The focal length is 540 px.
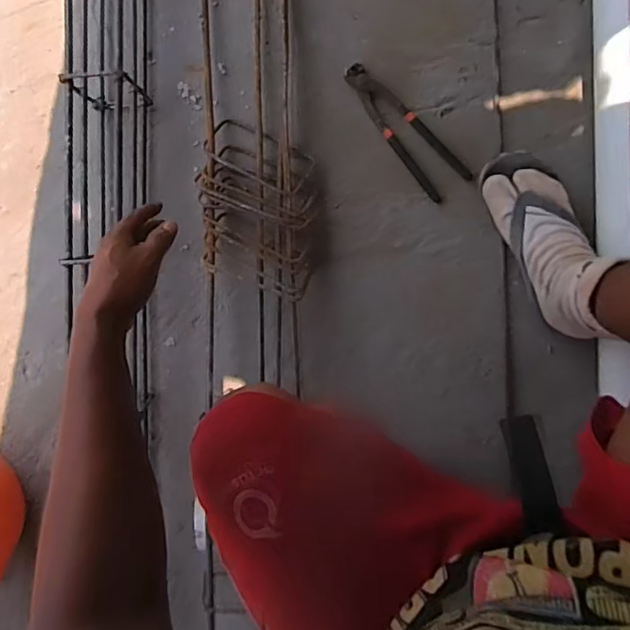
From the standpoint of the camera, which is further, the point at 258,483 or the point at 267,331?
the point at 267,331

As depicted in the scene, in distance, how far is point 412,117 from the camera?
0.77 m

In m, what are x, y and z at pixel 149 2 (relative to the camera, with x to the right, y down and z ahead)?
(-0.251, -0.476, 0.718)

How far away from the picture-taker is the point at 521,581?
424 mm

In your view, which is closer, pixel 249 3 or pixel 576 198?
pixel 249 3

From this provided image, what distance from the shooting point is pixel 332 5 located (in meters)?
0.74

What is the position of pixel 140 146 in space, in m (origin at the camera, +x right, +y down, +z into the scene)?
(-0.262, -0.253, 0.742)

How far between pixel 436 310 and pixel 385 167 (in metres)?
0.23

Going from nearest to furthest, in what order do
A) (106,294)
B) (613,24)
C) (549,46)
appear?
1. (106,294)
2. (613,24)
3. (549,46)

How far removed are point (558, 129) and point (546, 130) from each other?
1.6cm

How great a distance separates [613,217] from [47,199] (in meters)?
0.83

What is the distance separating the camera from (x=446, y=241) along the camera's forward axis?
0.83 metres

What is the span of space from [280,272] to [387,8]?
0.43 meters

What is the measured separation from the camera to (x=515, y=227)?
76.3cm

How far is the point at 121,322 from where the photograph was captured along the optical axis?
47.2 cm

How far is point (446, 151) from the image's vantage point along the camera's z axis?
2.574 feet

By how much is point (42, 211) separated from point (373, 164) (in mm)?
525

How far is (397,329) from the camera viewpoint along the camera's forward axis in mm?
861

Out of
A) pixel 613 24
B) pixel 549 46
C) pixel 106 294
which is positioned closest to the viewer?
pixel 106 294

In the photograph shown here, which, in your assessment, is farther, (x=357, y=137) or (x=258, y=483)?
(x=357, y=137)

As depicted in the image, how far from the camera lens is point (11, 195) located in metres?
0.78

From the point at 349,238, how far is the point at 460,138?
0.722ft

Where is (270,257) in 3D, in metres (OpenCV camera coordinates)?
(-0.066, -0.087, 0.759)
